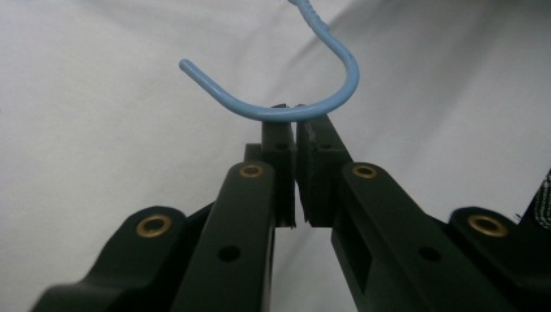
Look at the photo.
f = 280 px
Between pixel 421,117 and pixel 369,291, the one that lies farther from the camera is pixel 421,117.
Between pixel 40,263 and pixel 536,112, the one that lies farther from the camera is pixel 536,112.
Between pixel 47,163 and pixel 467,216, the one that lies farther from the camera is pixel 47,163.
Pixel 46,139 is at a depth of 14.8 cm.
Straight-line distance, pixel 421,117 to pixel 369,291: 12.8 cm.
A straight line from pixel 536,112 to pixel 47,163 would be 27.5 cm long.
